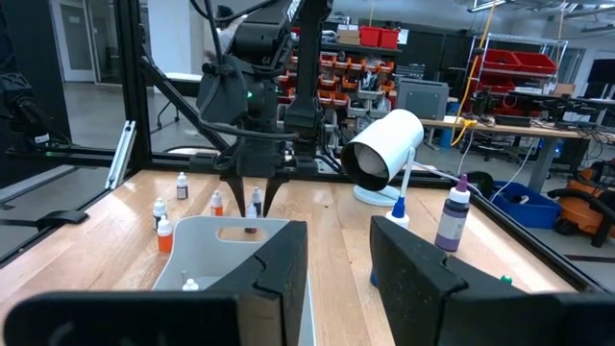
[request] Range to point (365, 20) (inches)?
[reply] 146.1
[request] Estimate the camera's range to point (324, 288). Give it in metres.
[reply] 0.371
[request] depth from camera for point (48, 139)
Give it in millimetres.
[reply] 697
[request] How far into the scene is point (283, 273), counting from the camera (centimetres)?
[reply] 6.5
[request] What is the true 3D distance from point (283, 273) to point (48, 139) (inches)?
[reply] 34.1
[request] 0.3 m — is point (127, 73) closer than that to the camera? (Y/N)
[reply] N
